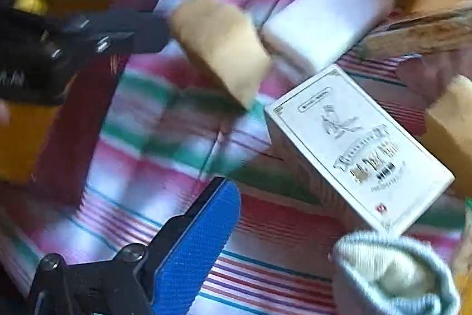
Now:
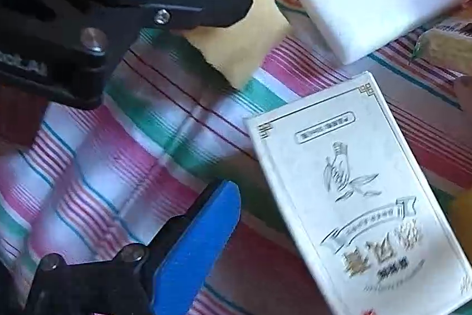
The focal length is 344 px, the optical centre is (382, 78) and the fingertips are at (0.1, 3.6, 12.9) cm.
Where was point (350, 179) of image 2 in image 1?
[340, 123]
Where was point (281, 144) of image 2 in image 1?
[291, 116]
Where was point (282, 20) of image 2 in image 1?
[264, 55]
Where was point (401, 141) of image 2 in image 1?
[365, 96]
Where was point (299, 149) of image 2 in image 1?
[303, 116]
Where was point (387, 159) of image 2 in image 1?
[359, 107]
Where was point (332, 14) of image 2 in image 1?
[296, 44]
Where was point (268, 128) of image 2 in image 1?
[280, 109]
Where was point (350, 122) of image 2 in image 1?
[329, 92]
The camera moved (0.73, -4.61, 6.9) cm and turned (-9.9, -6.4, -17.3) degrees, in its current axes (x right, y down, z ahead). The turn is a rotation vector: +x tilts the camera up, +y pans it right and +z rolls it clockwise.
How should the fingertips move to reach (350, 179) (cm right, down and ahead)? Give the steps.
In image 1: (340, 123)
Lens distortion: small
With the camera's turn undone = (340, 123) rotated by (9.9, 6.4, 17.3) degrees = (376, 55)
Shift in y = 55 - 179 = -124 px
Pixels from centre = 55 - 78 = -23 px
Depth = (focal length × move down - pixels from centre × move ahead) / shift = (344 × (-4.61) - (-23) × 6.9) / (-124) = (-1585.84 - (-158.7)) / (-124) = -1427.14 / (-124) = 11.5 cm
Right of the camera = (x - centre x) × depth / focal length = (350 - 382) × 11.5 / 344 = -1.1 cm
Down from the camera = (y - centre y) × depth / focal length = (179 - 78) × 11.5 / 344 = 3.4 cm
From the fingertips = (right, down, depth) - fingertips = (-1.1, 3.4, 11.5) - (0.1, 3.6, 12.9) = (-1.2, -0.2, -1.4) cm
Would closing now pinch that exact spot? yes
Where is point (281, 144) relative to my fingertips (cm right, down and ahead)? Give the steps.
In image 1: (291, 116)
Lens distortion: small
With the camera's turn undone = (291, 116) rotated by (9.9, 6.4, 17.3) degrees = (332, 35)
Shift in y = 35 - 144 = -109 px
Pixels from centre = 35 - 78 = -43 px
Depth = (focal length × move down - pixels from centre × move ahead) / shift = (344 × (-4.61) - (-43) × 6.9) / (-109) = (-1585.84 - (-296.7)) / (-109) = -1289.14 / (-109) = 11.8 cm
Right of the camera ≈ -3.6 cm
Down from the camera ≈ 2.4 cm
From the fingertips = (right, down, depth) - fingertips = (-3.6, 2.4, 11.8) - (0.1, 3.6, 12.9) = (-3.7, -1.2, -1.1) cm
Would closing now pinch that exact spot? maybe
